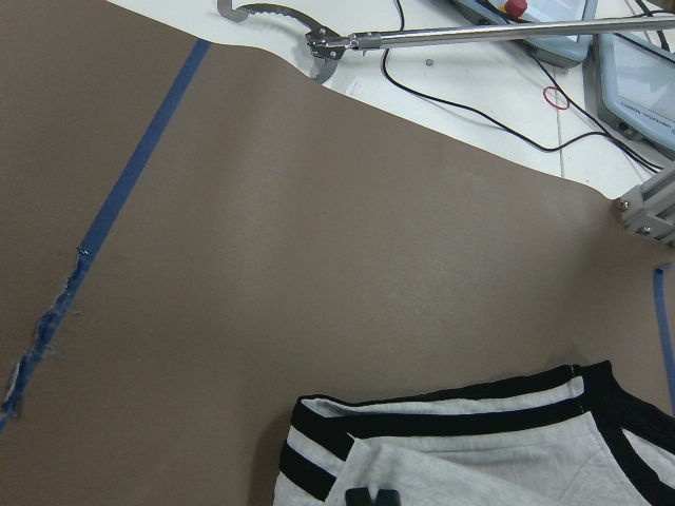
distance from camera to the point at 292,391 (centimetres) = 26.7
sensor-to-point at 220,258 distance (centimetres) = 29.1
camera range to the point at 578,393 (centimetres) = 31.8
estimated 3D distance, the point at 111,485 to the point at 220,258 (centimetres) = 12.8
